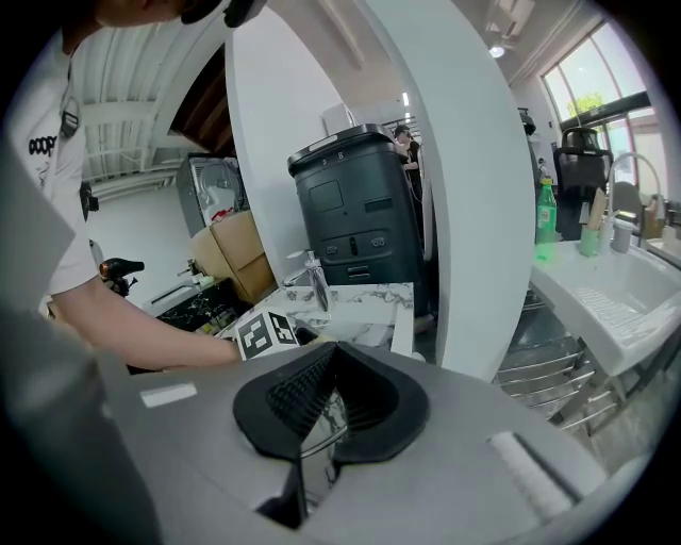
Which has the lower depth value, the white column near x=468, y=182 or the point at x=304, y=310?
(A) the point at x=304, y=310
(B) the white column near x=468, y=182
B

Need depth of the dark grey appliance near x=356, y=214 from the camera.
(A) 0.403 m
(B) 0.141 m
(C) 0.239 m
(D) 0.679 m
D

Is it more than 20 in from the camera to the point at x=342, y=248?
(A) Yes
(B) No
A

